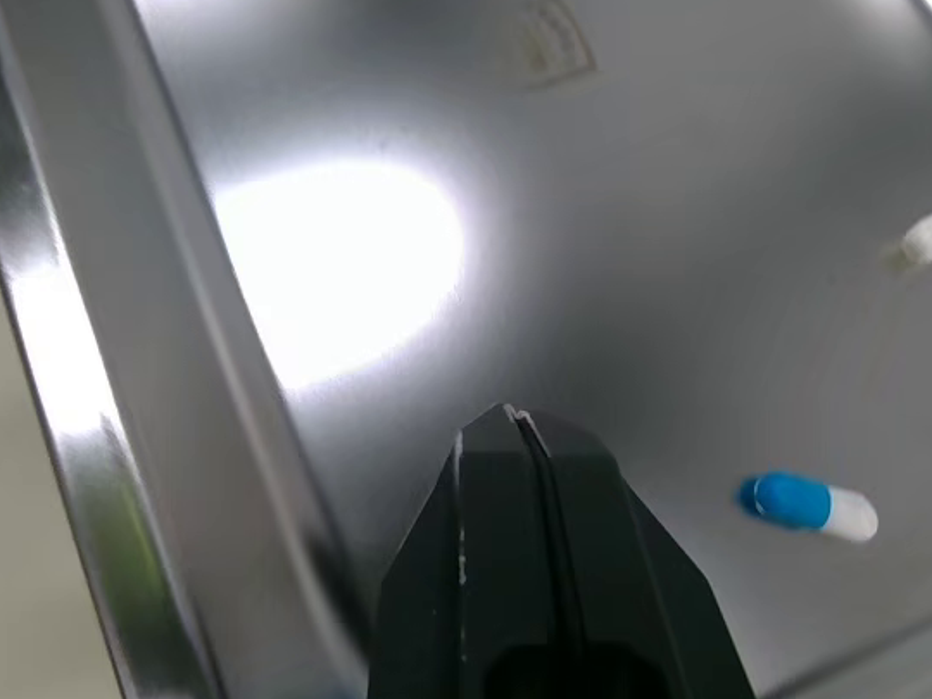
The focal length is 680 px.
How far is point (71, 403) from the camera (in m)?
0.093
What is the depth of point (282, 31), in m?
0.132
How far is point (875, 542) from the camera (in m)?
0.119
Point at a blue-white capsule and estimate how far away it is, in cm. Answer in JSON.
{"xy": [796, 503], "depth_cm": 11.4}
